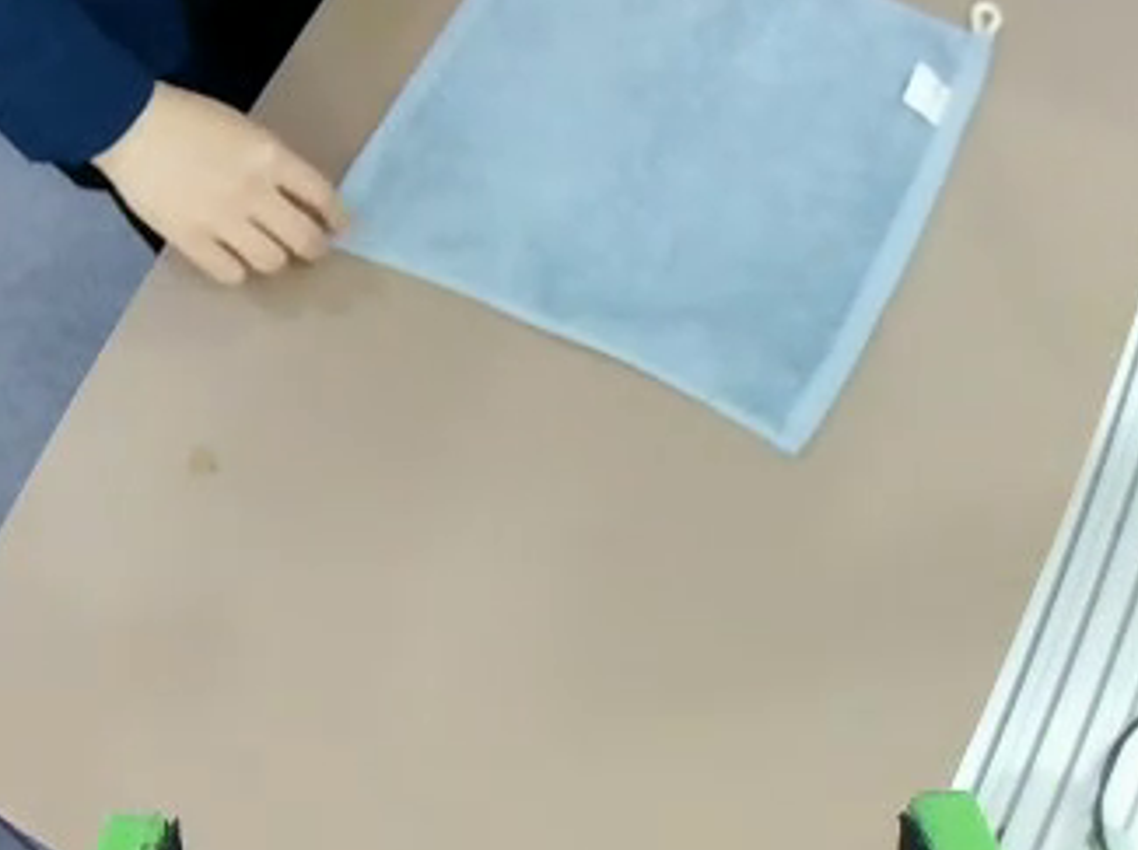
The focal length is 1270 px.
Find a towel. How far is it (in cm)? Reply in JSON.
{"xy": [653, 152], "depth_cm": 81.3}
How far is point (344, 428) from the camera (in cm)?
77.8
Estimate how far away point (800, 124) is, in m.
0.815
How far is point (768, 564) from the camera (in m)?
0.747
